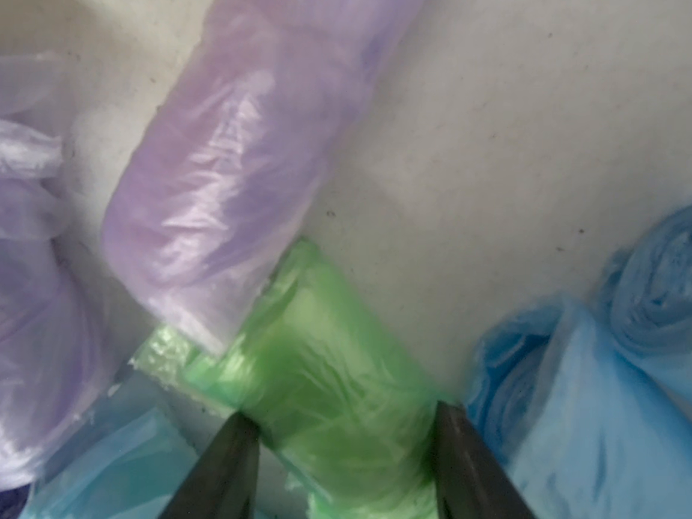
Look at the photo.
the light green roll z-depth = 3.3 inches
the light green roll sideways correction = left 0.5 inches
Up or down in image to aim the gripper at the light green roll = up
